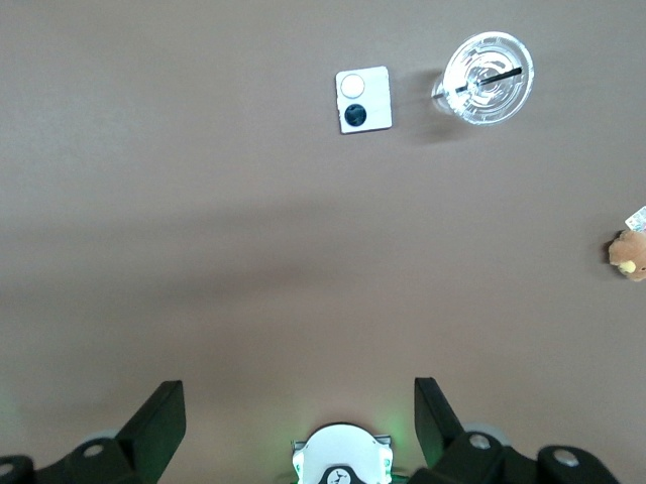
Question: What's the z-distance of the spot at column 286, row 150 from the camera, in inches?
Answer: Roughly 23.4 inches from the viewpoint.

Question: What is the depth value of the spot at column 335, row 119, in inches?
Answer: Somewhere near 22.8 inches.

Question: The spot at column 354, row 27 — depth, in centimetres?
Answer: Approximately 54.6 centimetres.

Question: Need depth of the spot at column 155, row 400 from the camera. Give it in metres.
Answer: 0.131 metres, roughly.

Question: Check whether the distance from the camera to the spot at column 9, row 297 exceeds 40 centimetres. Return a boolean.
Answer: True

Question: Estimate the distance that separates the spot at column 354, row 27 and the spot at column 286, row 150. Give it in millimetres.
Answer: They're about 198 millimetres apart.

